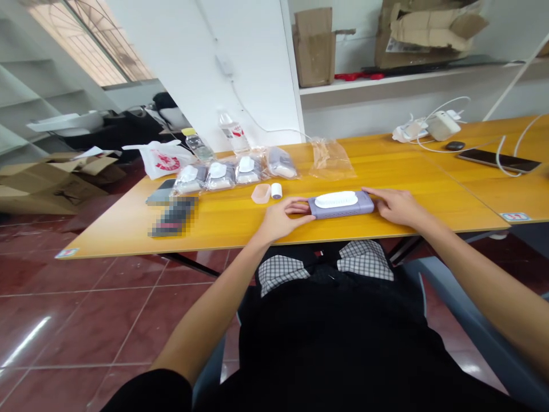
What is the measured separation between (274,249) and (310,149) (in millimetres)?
507

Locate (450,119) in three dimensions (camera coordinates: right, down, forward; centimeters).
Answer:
(57.3, -37.5, 52.1)

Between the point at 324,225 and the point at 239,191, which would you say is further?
the point at 239,191

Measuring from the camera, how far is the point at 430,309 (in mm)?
419

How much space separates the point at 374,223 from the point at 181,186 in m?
0.55

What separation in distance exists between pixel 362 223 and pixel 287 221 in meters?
0.17

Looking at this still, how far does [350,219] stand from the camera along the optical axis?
1.306 ft

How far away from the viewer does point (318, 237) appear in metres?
0.41

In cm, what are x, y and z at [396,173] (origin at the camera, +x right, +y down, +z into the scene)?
(35.2, -12.4, 48.5)

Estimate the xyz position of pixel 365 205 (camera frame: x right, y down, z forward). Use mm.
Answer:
(202, -2, 380)

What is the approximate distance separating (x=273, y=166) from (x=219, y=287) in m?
0.41

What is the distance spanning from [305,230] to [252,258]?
14.5 centimetres

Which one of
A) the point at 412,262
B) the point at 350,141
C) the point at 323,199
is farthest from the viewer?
the point at 350,141

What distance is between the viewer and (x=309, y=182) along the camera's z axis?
53.1cm

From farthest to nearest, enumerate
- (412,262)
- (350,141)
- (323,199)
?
(350,141) > (412,262) > (323,199)

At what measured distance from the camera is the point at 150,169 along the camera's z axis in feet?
2.40

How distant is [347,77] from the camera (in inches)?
23.14

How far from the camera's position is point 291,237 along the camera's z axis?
0.42m

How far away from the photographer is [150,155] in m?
0.72

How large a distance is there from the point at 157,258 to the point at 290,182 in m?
1.44

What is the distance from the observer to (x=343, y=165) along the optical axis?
1.741ft

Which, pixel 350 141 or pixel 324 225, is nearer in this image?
pixel 324 225
